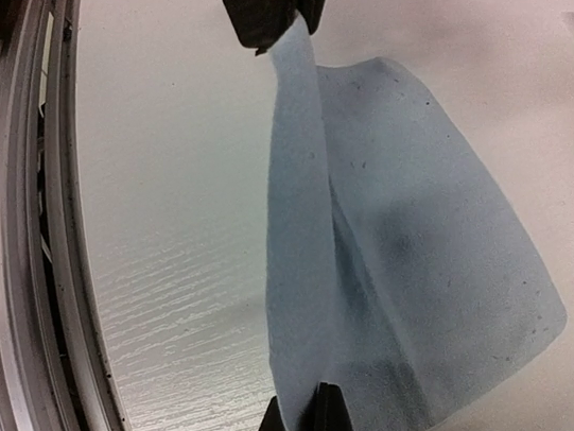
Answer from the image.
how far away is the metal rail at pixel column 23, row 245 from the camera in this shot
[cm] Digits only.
13.3
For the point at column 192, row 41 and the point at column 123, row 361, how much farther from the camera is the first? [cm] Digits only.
5.6
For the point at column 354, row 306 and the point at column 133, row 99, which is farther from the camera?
point at column 133, row 99
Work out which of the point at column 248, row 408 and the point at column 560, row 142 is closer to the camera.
point at column 248, row 408
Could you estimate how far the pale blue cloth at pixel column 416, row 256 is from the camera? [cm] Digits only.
12.2
